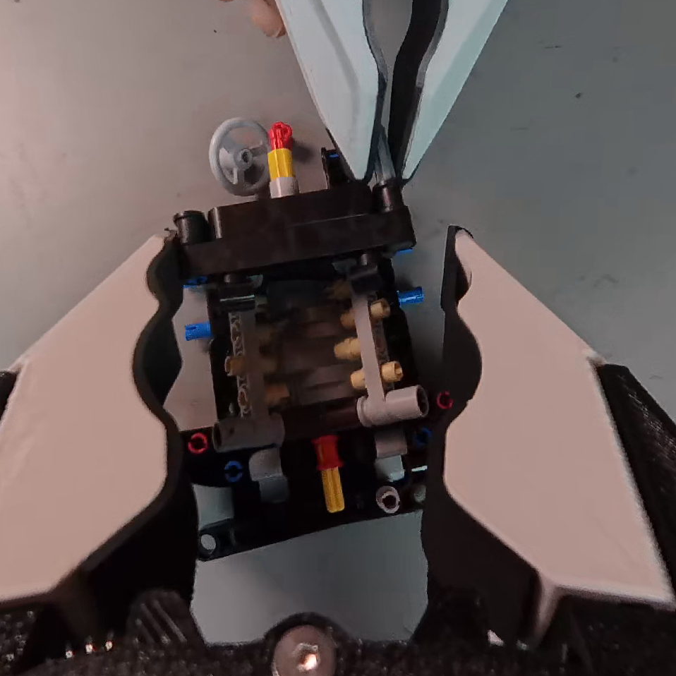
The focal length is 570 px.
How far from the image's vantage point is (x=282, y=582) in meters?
0.17

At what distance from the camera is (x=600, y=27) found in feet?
0.62

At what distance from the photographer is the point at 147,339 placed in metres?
0.10

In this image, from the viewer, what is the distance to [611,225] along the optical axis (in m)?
0.18

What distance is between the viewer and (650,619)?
0.205ft

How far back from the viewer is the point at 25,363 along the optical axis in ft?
0.30

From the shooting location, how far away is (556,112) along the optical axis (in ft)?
0.61

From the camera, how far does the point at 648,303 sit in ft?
0.59

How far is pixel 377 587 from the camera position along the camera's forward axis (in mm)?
169
